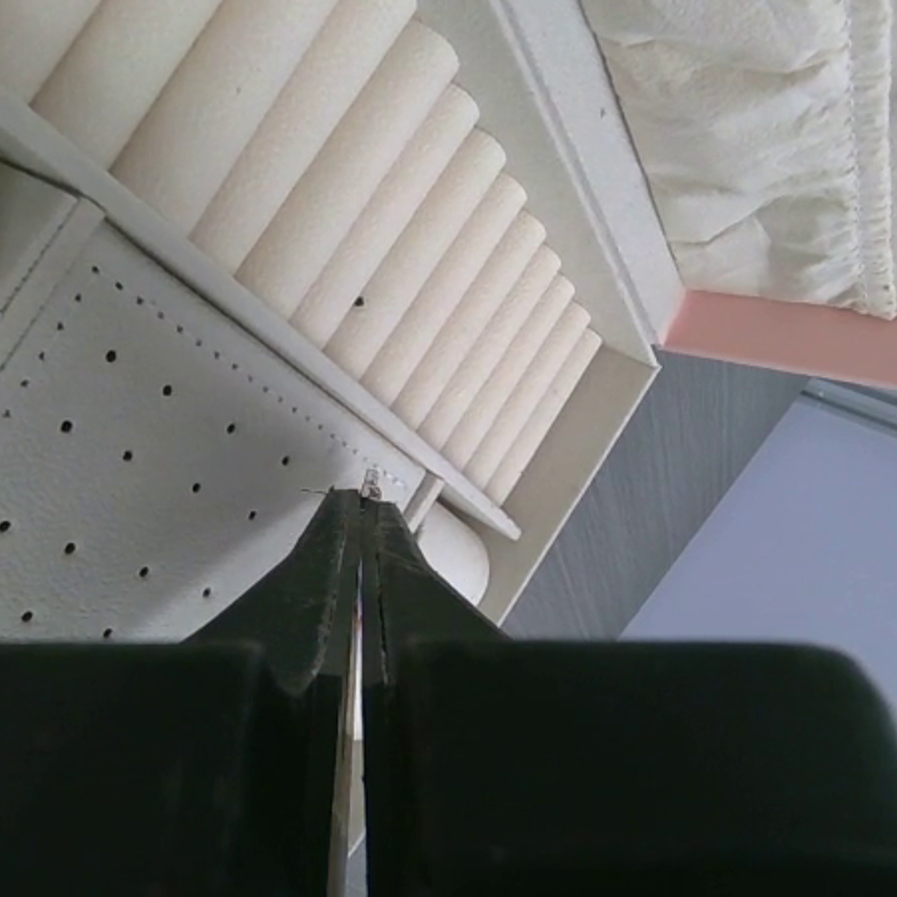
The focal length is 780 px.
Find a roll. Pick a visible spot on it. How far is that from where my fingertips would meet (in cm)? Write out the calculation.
Where the fingertips would meet: pixel (358, 514), depth ≈ 14.9 cm
Roll: pixel (98, 94), depth ≈ 10.2 cm
Ahead = object depth − fingertip depth = 10.2 − 14.9 = -4.7 cm
Right of the fingertips ≈ -3.4 cm
Down from the fingertips ≈ -6.1 cm
Distance = √(ahead² + right² + down²) = √((-4.7)² + (-3.4)² + (-6.1)²) = 8.4 cm
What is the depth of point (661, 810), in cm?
3.0
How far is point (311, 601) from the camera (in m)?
0.091
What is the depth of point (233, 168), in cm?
12.0
